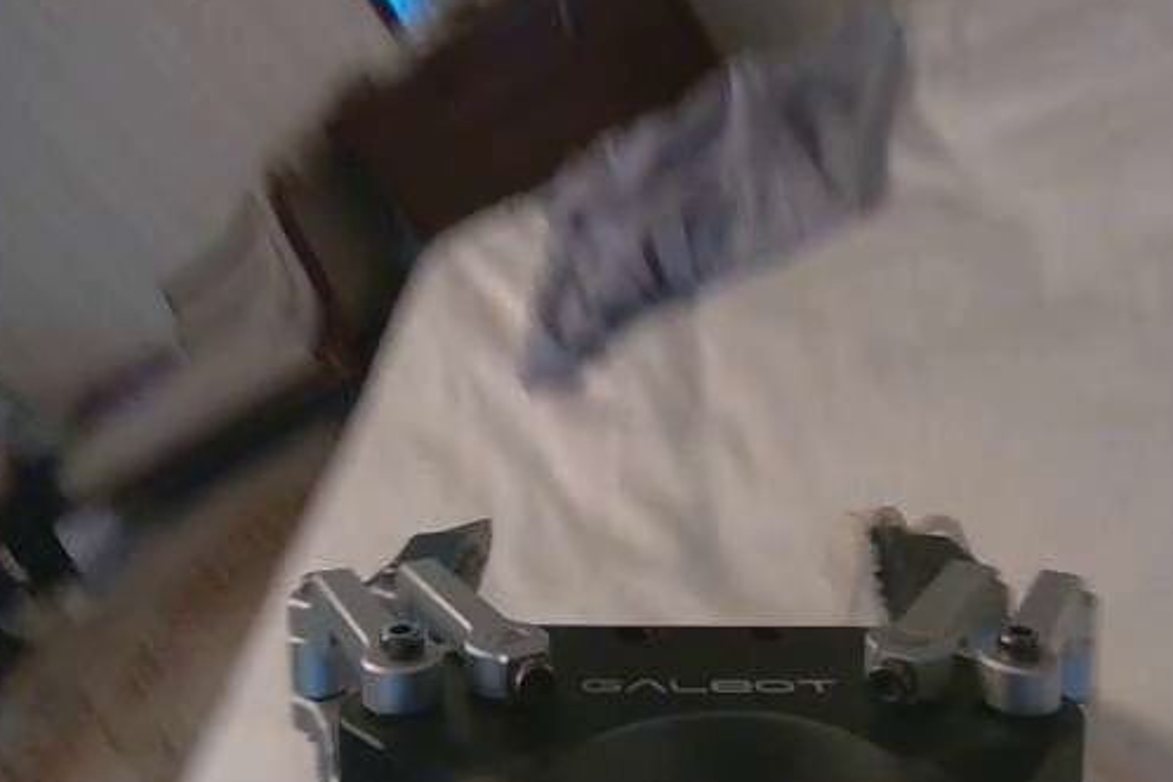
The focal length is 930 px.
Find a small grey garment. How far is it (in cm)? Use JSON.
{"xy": [707, 187], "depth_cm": 93.5}
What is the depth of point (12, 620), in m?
3.202
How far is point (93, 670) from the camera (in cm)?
272.1
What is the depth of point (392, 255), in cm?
341.8
